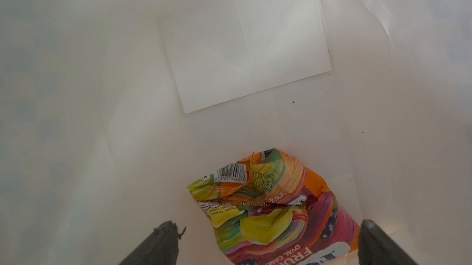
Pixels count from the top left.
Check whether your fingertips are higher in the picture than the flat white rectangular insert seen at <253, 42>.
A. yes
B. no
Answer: B. no
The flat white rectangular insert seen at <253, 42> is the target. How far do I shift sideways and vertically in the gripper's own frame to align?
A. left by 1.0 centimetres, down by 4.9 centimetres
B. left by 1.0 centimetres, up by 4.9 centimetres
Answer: B. left by 1.0 centimetres, up by 4.9 centimetres
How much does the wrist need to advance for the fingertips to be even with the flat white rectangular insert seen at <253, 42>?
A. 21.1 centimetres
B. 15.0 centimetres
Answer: B. 15.0 centimetres
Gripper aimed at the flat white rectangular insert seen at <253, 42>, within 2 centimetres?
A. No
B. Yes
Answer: A. No
